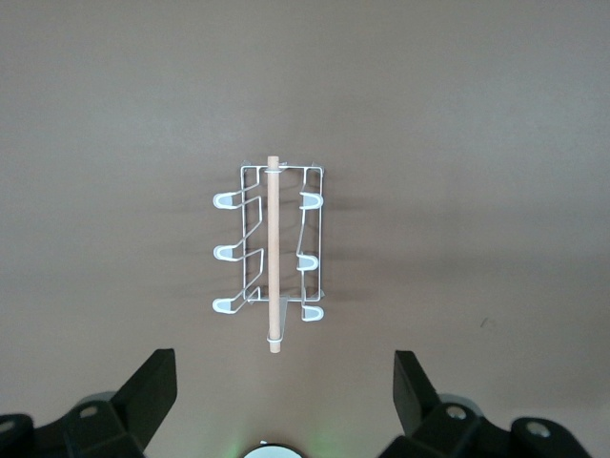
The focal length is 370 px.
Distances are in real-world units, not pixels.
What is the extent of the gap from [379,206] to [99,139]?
47.4cm

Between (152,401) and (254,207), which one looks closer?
(152,401)

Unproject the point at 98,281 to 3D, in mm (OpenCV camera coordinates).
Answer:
(-367, 86, 643)

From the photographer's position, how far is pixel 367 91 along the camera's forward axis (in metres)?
0.585

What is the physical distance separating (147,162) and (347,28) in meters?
0.384

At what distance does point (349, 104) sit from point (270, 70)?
136 mm

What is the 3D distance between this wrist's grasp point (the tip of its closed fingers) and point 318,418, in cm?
60.1

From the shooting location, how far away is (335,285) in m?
0.644

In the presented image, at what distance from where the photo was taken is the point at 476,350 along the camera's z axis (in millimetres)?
667

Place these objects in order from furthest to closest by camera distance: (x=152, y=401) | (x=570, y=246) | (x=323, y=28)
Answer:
(x=570, y=246) > (x=323, y=28) > (x=152, y=401)

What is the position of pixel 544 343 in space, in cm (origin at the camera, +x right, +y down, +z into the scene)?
(43.0, 20.0, 66.5)

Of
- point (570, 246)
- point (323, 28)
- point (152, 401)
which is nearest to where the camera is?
point (152, 401)

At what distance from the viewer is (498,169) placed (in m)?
0.608

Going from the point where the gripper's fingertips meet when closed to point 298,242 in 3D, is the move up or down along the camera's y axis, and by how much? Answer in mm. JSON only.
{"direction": "up", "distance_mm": 46}

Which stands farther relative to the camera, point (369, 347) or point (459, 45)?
point (369, 347)

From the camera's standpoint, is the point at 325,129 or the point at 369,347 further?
the point at 369,347

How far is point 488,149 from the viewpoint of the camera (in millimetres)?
602

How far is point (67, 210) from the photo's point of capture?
2.033 feet

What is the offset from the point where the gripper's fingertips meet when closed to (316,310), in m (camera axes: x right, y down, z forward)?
(0.022, 0.040, 0.322)

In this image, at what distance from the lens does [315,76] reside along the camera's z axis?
0.581m

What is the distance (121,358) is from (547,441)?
28.52 inches

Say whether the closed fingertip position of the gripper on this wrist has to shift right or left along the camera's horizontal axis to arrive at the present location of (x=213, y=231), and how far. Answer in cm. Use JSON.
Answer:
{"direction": "left", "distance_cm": 15.1}

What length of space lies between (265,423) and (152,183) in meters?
0.482

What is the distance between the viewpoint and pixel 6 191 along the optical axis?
2.012 feet

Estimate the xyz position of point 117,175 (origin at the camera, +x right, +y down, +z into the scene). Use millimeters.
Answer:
(-316, -96, 609)

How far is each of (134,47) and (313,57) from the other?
0.279 meters

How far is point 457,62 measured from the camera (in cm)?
57.7
